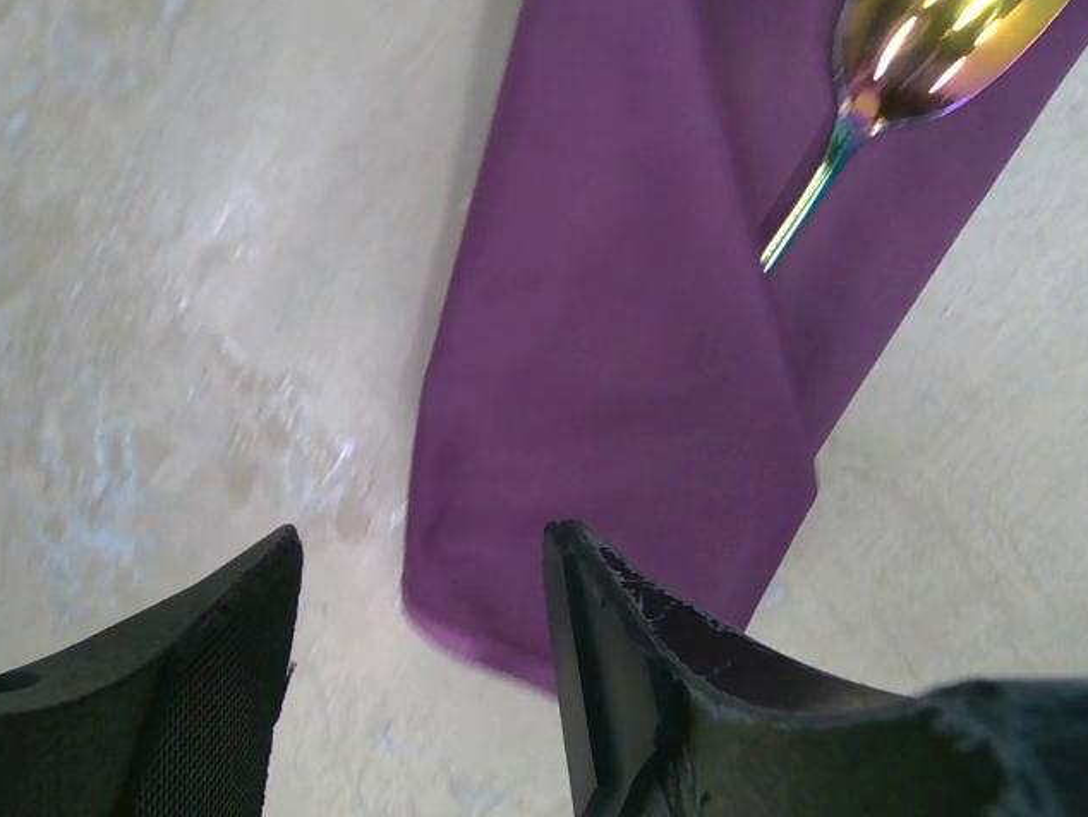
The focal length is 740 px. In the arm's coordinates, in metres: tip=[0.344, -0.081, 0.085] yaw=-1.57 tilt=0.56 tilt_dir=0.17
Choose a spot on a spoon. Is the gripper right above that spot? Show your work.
Spoon: at (929, 45)
Spot straight below the gripper: (464, 449)
Offset right in the image ≈ 0.105 m
Offset up in the image ≈ 0.100 m
Image right, in the arm's axes = (cos(yaw), sin(yaw)) = (cos(-1.57), sin(-1.57)) = (0.001, -1.000)
Image up, in the arm's axes = (-sin(yaw), cos(yaw)) = (1.000, 0.001)
Move = offset right × image right + offset up × image up = 0.105 × (0.001, -1.000) + 0.100 × (1.000, 0.001) = (0.100, -0.105) m
New position = tip + move = (0.344, -0.081) + (0.100, -0.105) = (0.444, -0.186) m
Distance to move = √(0.100² + (-0.105)²) = 0.145 m
Lined up (within 0.02 m)? 0.145 ≥ 0.02, so no
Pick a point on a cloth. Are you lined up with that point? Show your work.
Cloth: at (646, 375)
Spot straight below the gripper: (464, 449)
Offset right in the image ≈ 0.047 m
Offset up in the image ≈ 0.023 m
Image right, in the arm's axes = (cos(yaw), sin(yaw)) = (cos(-1.57), sin(-1.57)) = (0.001, -1.000)
Image up, in the arm's axes = (-sin(yaw), cos(yaw)) = (1.000, 0.001)
Move = offset right × image right + offset up × image up = 0.047 × (0.001, -1.000) + 0.023 × (1.000, 0.001) = (0.023, -0.047) m
New position = tip + move = (0.344, -0.081) + (0.023, -0.047) = (0.367, -0.128) m
Distance to move = √(0.023² + (-0.047)²) = 0.052 m
Lined up (within 0.02 m)? 0.052 ≥ 0.02, so no
